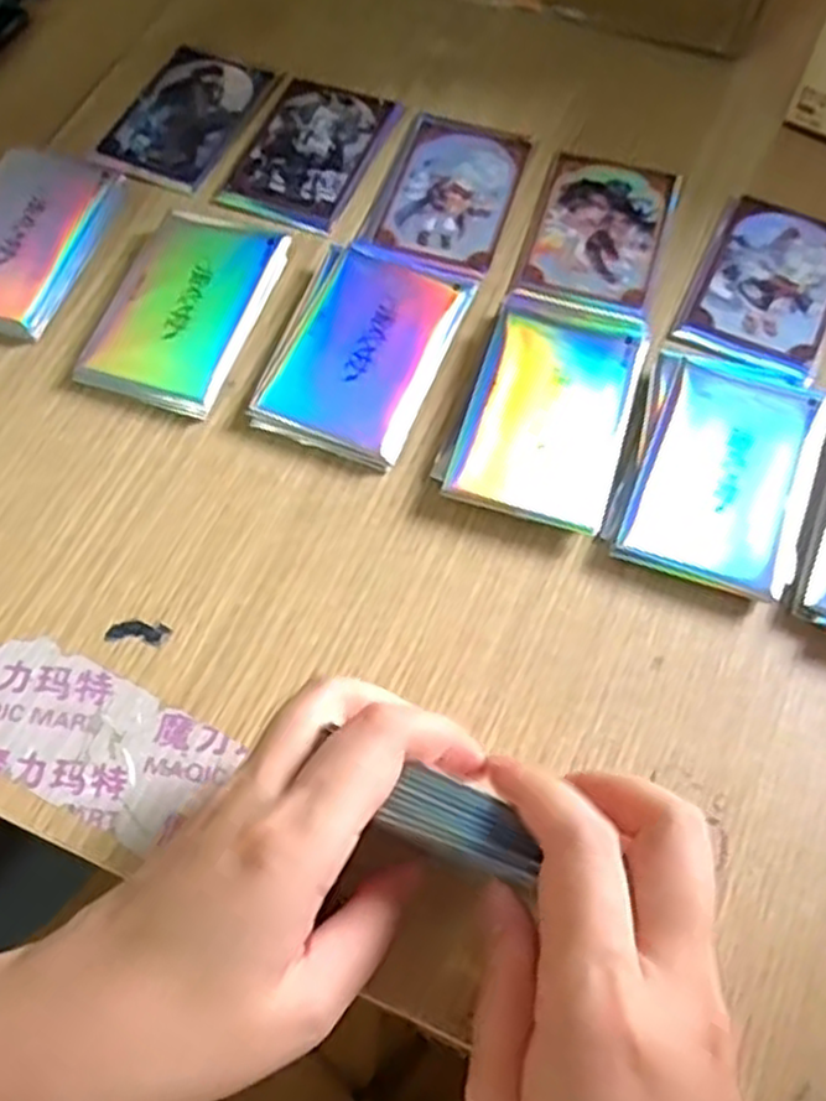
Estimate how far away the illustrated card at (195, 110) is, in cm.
43.7
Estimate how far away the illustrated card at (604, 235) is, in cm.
40.1
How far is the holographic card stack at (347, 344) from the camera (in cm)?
37.0
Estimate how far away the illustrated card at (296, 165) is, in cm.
42.4
